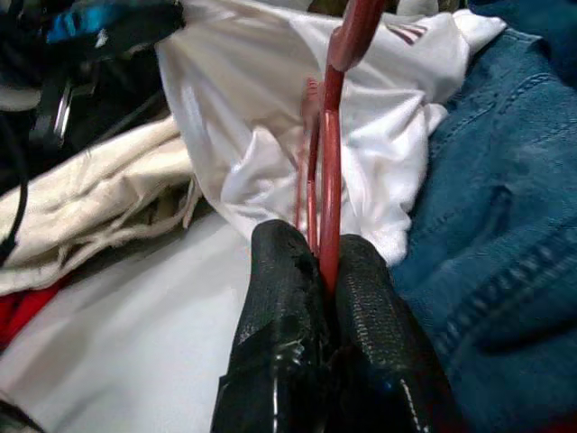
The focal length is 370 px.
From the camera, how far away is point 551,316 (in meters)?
0.10

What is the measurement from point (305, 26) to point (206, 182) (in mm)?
130

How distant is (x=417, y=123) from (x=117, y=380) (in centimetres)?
30.2

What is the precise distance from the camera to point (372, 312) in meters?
0.06

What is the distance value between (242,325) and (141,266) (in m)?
0.36

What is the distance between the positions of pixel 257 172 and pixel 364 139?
8.8 centimetres

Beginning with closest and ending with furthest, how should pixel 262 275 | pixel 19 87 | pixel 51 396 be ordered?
1. pixel 262 275
2. pixel 19 87
3. pixel 51 396

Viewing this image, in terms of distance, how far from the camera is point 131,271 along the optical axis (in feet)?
1.30

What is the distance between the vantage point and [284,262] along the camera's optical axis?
70 mm

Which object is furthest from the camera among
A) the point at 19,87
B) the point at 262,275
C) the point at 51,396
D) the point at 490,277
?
the point at 51,396

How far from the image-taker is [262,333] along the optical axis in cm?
5.8

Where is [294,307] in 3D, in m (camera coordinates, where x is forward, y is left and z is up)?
(0.060, 0.000, -0.015)

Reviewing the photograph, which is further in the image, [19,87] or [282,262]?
[19,87]

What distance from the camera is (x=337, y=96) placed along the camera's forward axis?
0.263 feet

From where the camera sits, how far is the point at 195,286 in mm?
324

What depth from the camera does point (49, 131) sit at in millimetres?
197

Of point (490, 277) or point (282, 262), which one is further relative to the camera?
point (490, 277)

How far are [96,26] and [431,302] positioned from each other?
0.20m

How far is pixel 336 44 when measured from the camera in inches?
2.82

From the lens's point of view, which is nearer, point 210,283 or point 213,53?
point 213,53

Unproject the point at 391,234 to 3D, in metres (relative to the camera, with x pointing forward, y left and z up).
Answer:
(0.213, -0.058, -0.011)

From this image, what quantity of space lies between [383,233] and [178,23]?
6.39 inches

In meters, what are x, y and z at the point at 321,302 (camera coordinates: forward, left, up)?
(0.067, -0.005, -0.016)
